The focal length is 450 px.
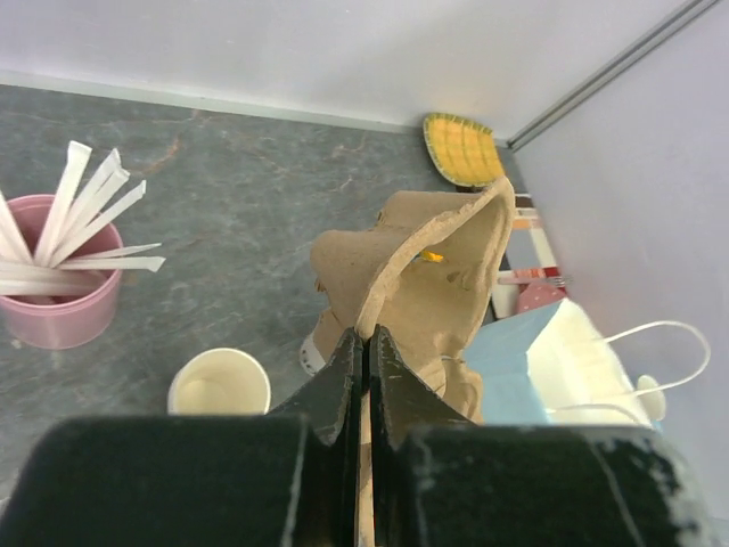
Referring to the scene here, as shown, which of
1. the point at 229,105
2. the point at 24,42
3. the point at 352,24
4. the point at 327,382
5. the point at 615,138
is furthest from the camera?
the point at 615,138

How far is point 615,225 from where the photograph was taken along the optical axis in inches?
36.54

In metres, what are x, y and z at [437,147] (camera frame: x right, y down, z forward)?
(0.136, -0.261, 0.912)

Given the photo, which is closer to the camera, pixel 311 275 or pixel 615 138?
pixel 311 275

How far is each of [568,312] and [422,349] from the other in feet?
1.25

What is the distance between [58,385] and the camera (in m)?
0.47

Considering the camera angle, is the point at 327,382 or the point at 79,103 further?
the point at 79,103

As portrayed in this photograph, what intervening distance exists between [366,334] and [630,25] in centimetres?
95.0

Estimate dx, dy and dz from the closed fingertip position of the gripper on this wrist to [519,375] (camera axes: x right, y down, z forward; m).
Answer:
(0.154, 0.084, 0.307)

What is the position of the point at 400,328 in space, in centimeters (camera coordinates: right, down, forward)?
(1.4, 2.5, 21.4)

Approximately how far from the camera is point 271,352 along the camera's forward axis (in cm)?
60.0

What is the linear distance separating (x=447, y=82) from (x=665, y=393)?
741 millimetres

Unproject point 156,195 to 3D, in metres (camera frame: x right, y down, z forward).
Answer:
(-0.287, -0.107, 0.594)

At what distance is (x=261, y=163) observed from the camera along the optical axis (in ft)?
2.28

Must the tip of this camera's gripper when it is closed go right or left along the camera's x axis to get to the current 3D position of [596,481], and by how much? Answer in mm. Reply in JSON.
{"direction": "right", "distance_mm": 17}

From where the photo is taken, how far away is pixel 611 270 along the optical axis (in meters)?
0.94

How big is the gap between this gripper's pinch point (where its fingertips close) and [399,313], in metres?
0.07

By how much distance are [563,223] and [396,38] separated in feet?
1.89

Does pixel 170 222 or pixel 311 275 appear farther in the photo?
pixel 311 275

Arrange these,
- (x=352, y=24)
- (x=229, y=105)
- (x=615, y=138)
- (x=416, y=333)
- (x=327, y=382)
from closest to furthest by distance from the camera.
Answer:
(x=327, y=382), (x=416, y=333), (x=352, y=24), (x=229, y=105), (x=615, y=138)

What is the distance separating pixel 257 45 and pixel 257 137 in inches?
5.32

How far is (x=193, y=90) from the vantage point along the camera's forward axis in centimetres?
66.9

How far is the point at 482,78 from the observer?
841mm

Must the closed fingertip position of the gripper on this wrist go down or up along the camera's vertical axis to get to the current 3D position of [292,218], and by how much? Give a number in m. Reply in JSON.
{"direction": "up", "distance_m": 0.107}

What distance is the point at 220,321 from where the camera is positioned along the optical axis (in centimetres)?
58.0

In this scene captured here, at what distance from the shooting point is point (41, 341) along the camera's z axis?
1.476ft

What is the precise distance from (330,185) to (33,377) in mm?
482
